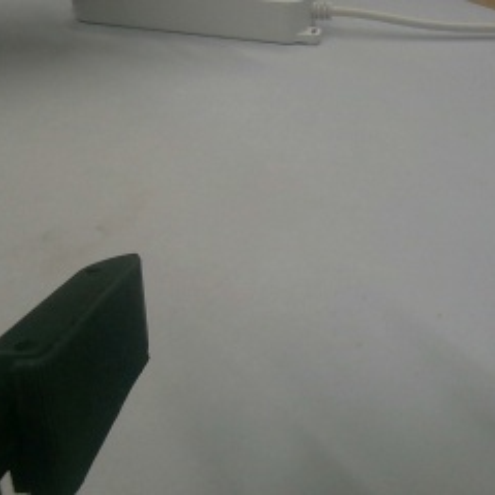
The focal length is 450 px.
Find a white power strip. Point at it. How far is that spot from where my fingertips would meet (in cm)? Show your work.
Where the fingertips would meet: at (313, 273), depth ≈ 11.2 cm
White power strip: at (277, 21), depth ≈ 34.5 cm
Forward = object depth - fingertip depth = 34.5 - 11.2 = 23.3 cm
Right of the fingertips ≈ -0.9 cm
Down from the fingertips ≈ -18.0 cm
Straight-line distance = √(forward² + right² + down²) = √(23.3² + (-0.9)² + (-18.0)²) = 29.5 cm
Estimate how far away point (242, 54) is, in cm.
34.1
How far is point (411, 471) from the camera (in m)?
0.134
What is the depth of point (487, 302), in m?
0.180
